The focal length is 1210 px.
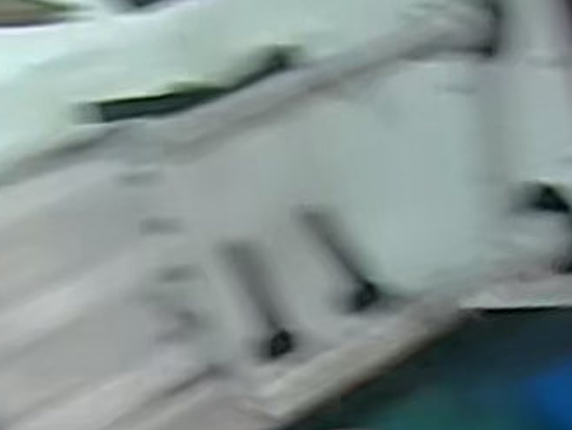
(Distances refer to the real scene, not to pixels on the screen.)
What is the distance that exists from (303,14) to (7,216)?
0.495 feet

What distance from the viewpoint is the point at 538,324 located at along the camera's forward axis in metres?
0.561

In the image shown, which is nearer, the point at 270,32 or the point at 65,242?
the point at 65,242

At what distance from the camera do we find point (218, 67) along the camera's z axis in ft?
1.572

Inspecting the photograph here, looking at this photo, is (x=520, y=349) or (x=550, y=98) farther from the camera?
(x=520, y=349)

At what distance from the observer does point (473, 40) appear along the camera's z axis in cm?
42.5

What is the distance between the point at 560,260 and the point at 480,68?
7.4 centimetres

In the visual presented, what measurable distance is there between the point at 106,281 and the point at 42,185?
46 mm

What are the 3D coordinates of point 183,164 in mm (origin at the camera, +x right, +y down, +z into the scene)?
(-39, -19, 459)

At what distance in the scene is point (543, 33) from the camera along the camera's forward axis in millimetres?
415

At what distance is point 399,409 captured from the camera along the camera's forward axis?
1.736 feet

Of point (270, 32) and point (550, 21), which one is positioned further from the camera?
point (270, 32)

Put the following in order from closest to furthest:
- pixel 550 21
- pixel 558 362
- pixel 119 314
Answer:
pixel 550 21 < pixel 119 314 < pixel 558 362

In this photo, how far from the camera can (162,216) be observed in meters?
0.461

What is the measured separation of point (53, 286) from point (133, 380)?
49mm

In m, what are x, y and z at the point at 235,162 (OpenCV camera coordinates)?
(-0.019, -0.020, 0.463)

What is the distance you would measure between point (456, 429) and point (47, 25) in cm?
24.0

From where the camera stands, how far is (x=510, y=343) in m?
0.553

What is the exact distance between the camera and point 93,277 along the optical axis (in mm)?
451

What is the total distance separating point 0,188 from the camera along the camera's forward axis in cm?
42.3

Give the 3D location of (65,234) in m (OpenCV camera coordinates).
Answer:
(-0.081, 0.007, 0.442)

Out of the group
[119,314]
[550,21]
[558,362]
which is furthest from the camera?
[558,362]

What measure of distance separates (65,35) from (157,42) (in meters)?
0.037
